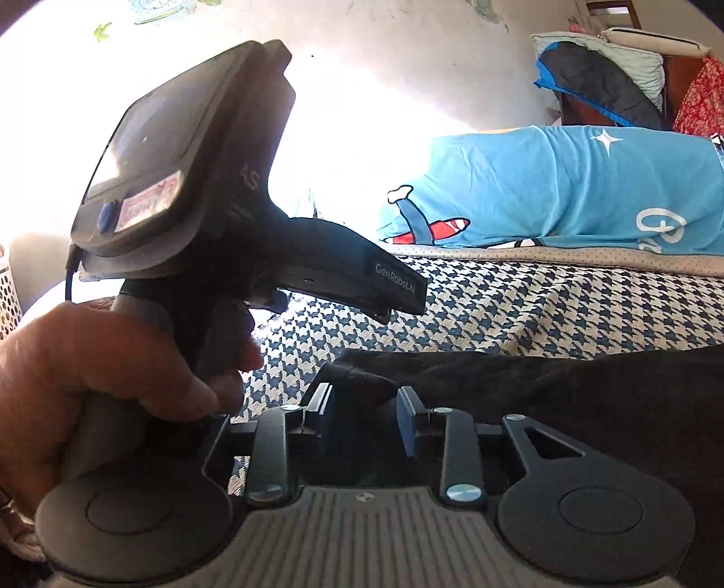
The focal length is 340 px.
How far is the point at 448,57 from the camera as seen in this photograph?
86.8 centimetres

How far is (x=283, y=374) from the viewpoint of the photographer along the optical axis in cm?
31.7

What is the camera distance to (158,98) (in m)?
0.082

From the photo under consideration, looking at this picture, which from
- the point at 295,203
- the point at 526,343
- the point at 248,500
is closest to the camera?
the point at 248,500

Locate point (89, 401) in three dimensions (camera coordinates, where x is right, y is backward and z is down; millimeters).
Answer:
(-75, -67, 24)

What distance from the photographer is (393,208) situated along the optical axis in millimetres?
537

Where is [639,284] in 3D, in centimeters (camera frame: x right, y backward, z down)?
(31.0, -28.5, -3.3)

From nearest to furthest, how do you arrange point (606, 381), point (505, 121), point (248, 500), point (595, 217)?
point (248, 500) < point (606, 381) < point (595, 217) < point (505, 121)

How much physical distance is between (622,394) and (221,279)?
0.250 m

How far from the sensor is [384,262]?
14.2 centimetres

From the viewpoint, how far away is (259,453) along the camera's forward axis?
7.0cm

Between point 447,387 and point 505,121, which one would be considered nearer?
point 447,387

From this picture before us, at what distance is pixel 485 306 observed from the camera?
335 mm

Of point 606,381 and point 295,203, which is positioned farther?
point 295,203

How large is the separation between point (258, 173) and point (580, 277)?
36.1 cm

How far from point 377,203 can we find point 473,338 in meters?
0.336

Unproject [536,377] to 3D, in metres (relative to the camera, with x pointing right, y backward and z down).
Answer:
(0.128, -0.224, 0.047)

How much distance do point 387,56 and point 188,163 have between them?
0.998 m

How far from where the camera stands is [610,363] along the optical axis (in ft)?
0.664

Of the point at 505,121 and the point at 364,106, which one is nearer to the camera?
the point at 364,106

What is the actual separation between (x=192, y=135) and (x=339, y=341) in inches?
11.44

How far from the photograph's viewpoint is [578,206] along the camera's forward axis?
36.3 centimetres

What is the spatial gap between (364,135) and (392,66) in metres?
0.257
